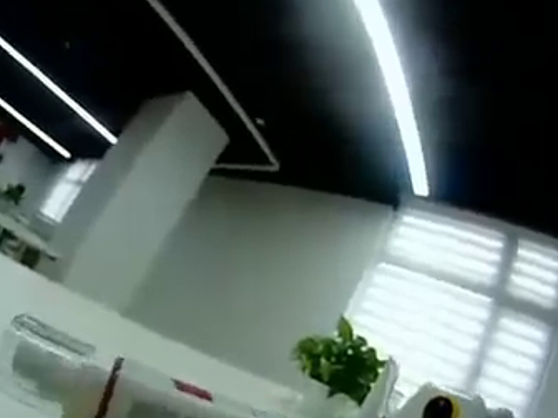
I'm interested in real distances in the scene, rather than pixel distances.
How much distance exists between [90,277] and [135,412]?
9.658 ft

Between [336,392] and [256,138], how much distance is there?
108.56 inches

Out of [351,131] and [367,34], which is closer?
[367,34]

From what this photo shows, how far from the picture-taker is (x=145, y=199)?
2936mm

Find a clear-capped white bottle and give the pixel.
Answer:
[143,410]

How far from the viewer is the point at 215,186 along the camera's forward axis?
4386 mm

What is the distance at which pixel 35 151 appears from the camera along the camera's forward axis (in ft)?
15.672

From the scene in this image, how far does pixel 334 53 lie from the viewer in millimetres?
2390

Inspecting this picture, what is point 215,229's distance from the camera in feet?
12.915

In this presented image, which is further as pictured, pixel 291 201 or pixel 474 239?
pixel 291 201

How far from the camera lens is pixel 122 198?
2.753 m

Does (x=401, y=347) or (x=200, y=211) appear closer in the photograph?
(x=401, y=347)

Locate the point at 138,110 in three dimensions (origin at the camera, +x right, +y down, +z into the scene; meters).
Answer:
(-1.420, -1.083, 3.395)

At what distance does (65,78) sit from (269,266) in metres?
3.528

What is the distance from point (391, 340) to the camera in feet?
8.400

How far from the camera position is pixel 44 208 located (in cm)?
484.2

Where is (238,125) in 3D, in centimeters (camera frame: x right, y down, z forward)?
(-39.5, -86.1, 351.5)

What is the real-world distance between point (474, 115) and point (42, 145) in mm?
5908
